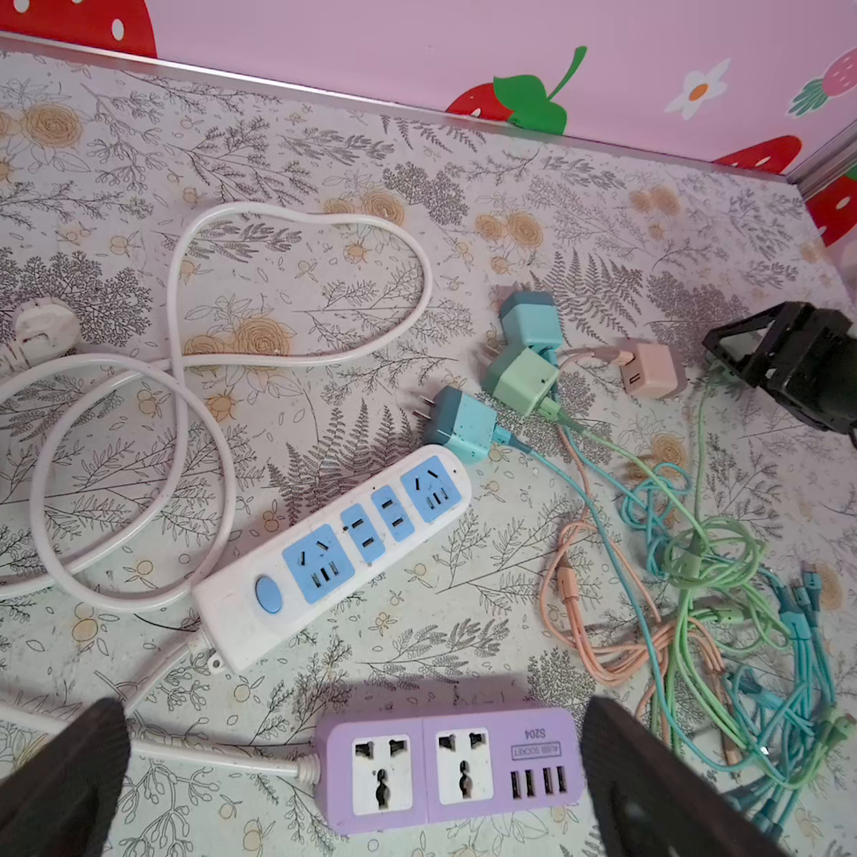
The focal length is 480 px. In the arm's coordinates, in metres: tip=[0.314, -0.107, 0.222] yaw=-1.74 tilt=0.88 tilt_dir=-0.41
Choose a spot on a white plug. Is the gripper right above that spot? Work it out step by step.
White plug: pixel (45, 326)
Spot straight below the gripper: (267, 671)
Offset right in the picture ≈ -0.143 m
Offset up in the picture ≈ 0.177 m
Picture right, in the arm's axes = (cos(yaw), sin(yaw)) = (cos(-1.74), sin(-1.74)) = (-0.168, -0.986)
Picture up, in the arm's axes = (-sin(yaw), cos(yaw)) = (0.986, -0.168)
Move = offset right * picture right + offset up * picture up = -0.143 * (-0.168, -0.986) + 0.177 * (0.986, -0.168) = (0.199, 0.111) m
Goal = tip + move = (0.314, -0.107) + (0.199, 0.111) = (0.513, 0.004) m
Length of the move = sqrt(0.199^2 + 0.111^2) = 0.228 m
Lined up (within 0.02 m)? 0.228 >= 0.02, so no
